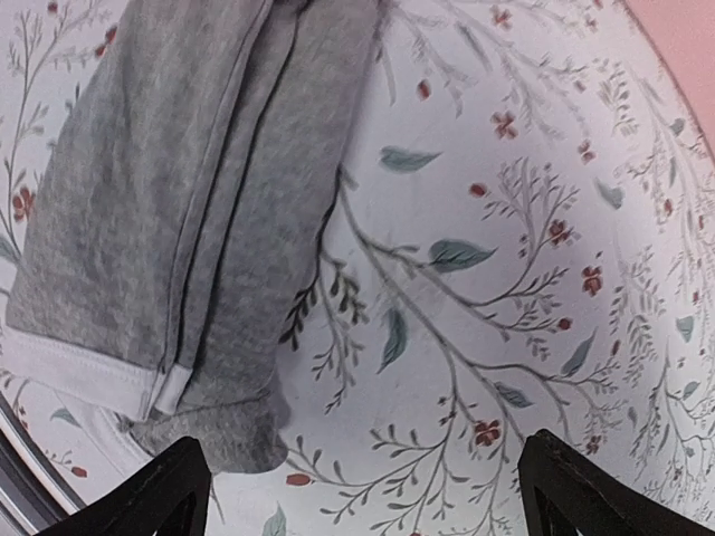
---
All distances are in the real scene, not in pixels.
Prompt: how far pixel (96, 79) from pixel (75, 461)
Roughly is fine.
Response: 165mm

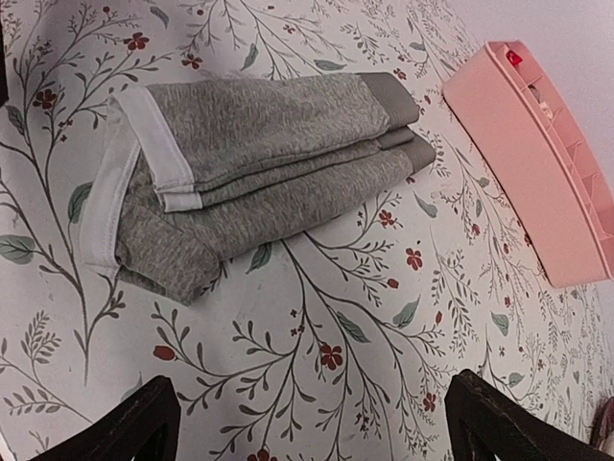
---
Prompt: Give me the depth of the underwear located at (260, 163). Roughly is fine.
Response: 170mm

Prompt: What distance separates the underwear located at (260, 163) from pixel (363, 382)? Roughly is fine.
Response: 140mm

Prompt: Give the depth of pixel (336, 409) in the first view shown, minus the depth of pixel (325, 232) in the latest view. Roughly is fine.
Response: -53mm

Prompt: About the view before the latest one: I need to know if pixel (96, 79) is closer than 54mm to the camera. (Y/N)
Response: N

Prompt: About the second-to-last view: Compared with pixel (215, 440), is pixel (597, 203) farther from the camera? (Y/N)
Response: Y

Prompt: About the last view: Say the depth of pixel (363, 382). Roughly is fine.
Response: 180mm

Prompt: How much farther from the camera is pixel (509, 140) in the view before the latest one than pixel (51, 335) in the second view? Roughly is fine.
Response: 44mm

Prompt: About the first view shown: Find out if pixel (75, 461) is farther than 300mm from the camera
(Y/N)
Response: N

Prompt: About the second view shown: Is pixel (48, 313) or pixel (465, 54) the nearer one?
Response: pixel (48, 313)

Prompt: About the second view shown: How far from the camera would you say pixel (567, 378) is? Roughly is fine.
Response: 293mm

